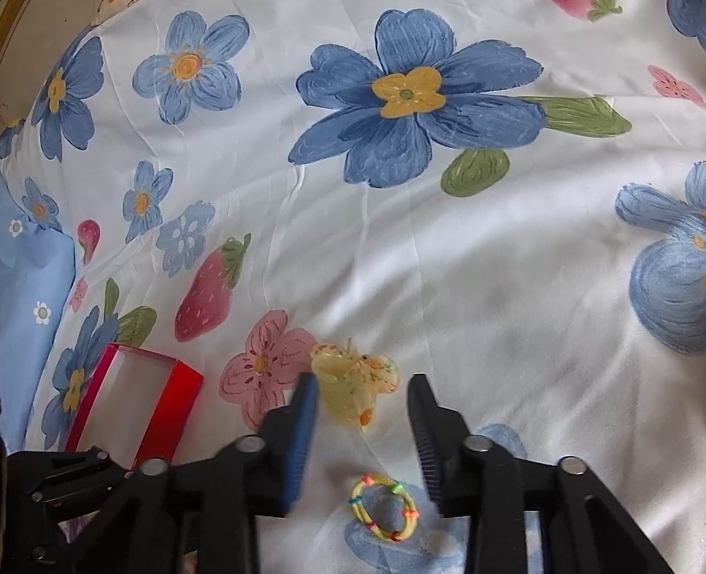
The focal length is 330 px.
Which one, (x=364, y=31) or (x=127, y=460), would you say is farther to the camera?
(x=364, y=31)

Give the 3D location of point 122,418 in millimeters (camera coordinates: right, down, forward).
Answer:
(-239, 133, 258)

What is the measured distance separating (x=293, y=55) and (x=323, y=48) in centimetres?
3.8

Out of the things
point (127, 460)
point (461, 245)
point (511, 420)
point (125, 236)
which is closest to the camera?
point (511, 420)

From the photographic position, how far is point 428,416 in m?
0.09

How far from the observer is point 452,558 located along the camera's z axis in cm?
9.4

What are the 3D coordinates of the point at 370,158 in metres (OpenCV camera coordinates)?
(0.015, -0.117, 0.285)

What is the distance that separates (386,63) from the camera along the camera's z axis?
1.042 feet

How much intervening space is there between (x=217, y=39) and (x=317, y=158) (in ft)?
0.77

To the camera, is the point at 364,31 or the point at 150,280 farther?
the point at 150,280

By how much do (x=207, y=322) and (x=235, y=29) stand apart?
1.185 feet

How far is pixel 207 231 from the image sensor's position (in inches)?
14.15

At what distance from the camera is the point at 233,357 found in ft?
0.74

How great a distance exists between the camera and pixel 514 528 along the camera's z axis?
46 mm

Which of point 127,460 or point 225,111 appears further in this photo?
point 225,111

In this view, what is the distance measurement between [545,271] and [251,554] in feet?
0.54

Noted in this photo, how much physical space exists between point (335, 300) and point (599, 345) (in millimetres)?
148

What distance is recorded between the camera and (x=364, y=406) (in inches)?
5.59

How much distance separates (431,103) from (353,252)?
0.656 feet

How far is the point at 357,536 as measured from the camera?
115 millimetres

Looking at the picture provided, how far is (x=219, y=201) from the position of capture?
36.4 centimetres

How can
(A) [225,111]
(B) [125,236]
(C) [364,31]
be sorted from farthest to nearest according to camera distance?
(B) [125,236] → (A) [225,111] → (C) [364,31]

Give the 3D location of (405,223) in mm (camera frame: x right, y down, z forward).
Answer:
(33, -41, 206)
